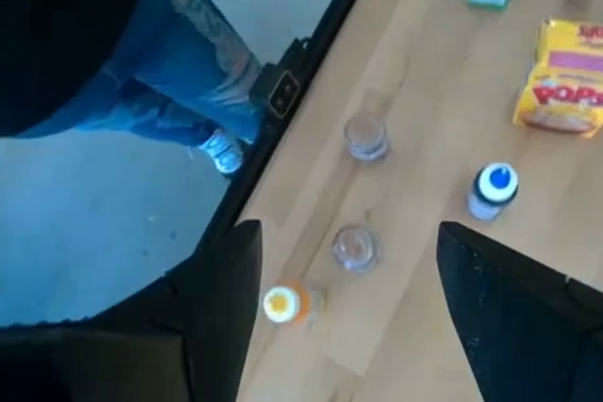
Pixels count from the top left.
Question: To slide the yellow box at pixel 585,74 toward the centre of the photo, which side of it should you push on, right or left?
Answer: right

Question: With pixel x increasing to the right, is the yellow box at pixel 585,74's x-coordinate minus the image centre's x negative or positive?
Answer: positive

